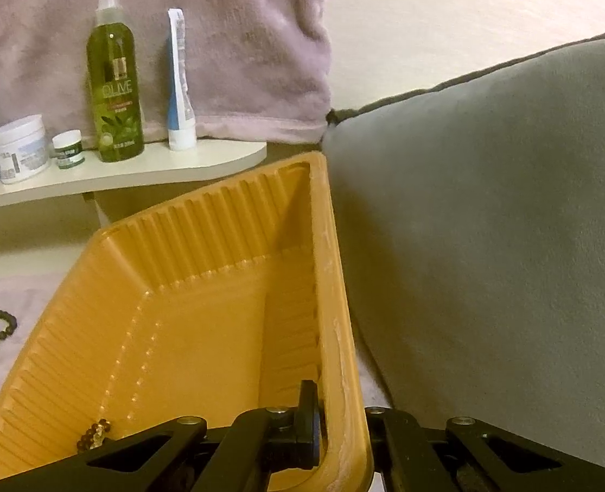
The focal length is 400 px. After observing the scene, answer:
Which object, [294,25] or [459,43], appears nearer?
[294,25]

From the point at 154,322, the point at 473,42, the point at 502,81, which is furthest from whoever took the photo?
the point at 473,42

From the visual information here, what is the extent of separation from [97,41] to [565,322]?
1.347ft

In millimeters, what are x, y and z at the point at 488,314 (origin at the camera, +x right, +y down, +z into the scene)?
(93, 33, 186)

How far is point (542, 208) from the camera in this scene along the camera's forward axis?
0.166 metres

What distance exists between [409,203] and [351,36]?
0.870 feet

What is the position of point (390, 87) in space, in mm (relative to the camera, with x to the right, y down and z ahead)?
(99, -185, 438)

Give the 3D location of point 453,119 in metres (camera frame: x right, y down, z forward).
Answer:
(0.088, -0.077, 0.223)

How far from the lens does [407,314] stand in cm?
23.1

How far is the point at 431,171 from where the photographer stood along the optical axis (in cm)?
22.7

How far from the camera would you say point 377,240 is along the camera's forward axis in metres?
0.257

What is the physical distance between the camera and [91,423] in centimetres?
20.0

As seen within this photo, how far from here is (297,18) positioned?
0.352m

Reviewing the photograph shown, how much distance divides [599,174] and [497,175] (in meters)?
0.055

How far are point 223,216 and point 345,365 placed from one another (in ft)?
0.656

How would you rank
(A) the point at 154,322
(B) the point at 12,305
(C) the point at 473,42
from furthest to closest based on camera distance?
(C) the point at 473,42 → (B) the point at 12,305 → (A) the point at 154,322

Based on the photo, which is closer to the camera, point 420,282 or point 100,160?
point 420,282

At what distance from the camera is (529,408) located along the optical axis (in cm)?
16.4

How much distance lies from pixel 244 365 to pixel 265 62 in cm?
28.9

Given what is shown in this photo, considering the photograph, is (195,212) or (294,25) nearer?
(195,212)

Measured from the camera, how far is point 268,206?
288 millimetres

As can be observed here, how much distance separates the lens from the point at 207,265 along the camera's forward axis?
0.307 meters

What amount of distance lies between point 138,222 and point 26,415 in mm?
171
